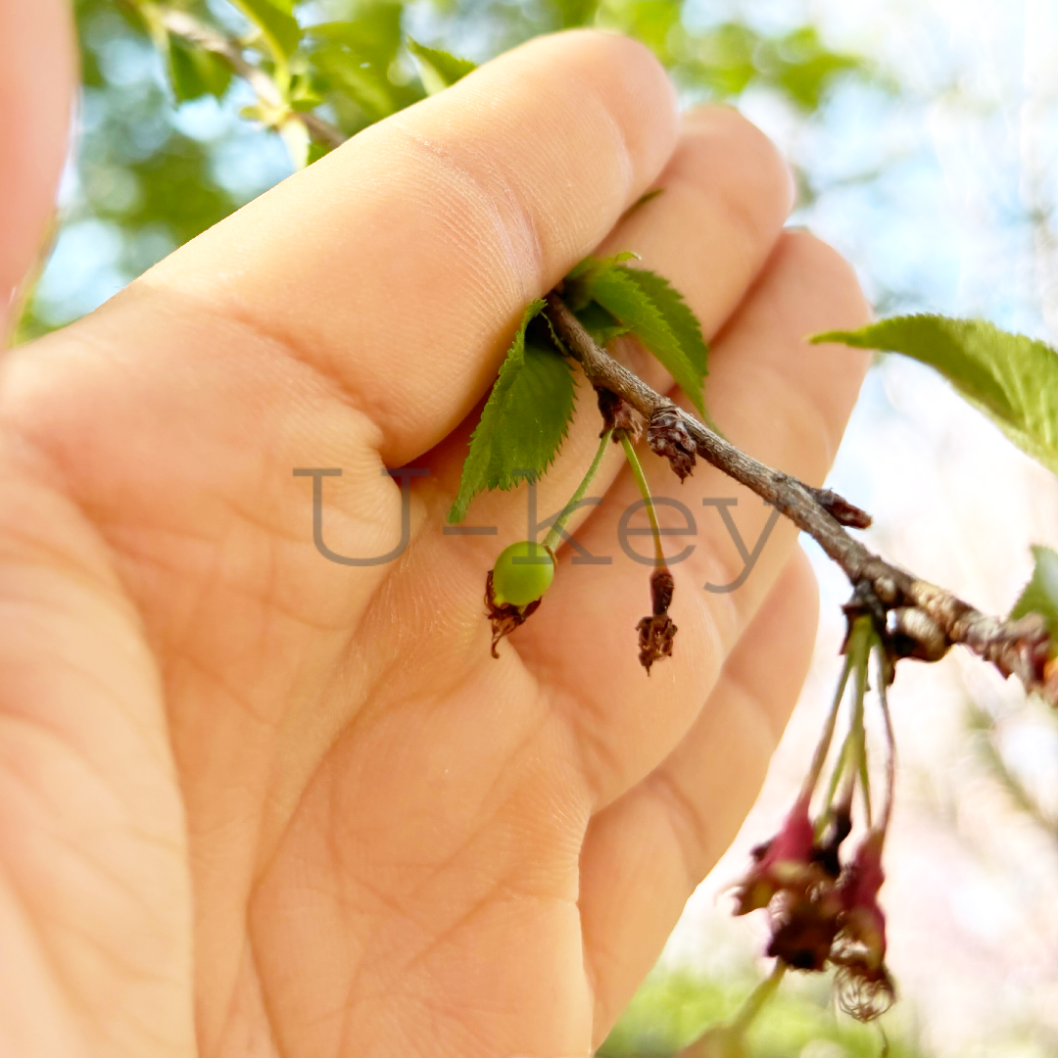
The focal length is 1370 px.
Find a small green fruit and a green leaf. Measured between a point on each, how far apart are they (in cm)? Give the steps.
Small green fruit: at (521, 573), depth: about 11.9 cm
Green leaf: at (518, 419), depth: about 13.6 cm
Offset across the image: about 1.5 cm
Depth offset = 13.6 - 11.9 = 1.7 cm
Distance = sqrt(offset across the image^2 + depth offset^2) = sqrt(1.5^2 + 1.7^2) = 2.3 cm
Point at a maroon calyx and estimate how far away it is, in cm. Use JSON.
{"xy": [657, 622], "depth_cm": 11.8}
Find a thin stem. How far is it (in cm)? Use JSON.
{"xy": [858, 708], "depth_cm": 10.7}
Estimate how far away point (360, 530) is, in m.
0.141
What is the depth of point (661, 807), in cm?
18.1
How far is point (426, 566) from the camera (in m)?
0.151
